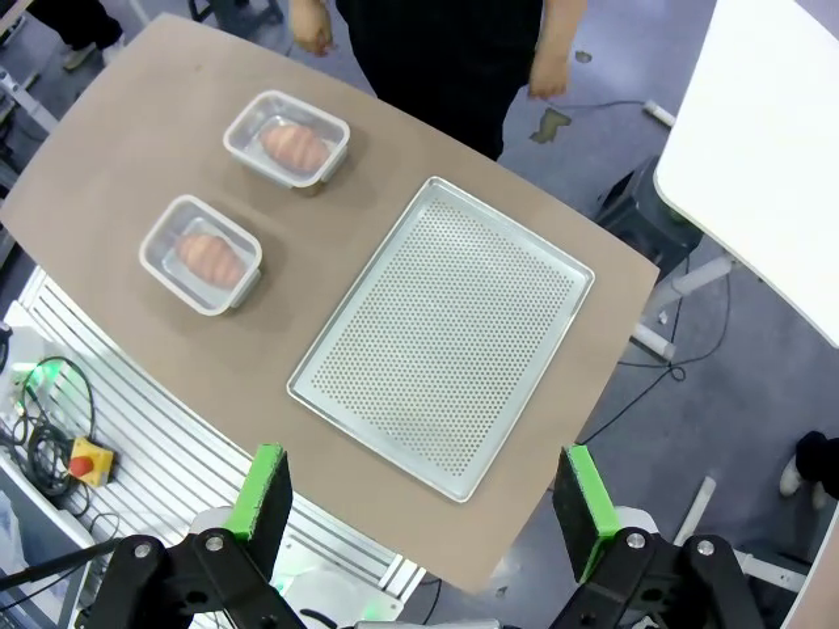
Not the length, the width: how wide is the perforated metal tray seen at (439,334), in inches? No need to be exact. Around 12 inches across.
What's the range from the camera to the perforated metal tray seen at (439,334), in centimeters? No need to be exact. It's about 69 centimeters away.
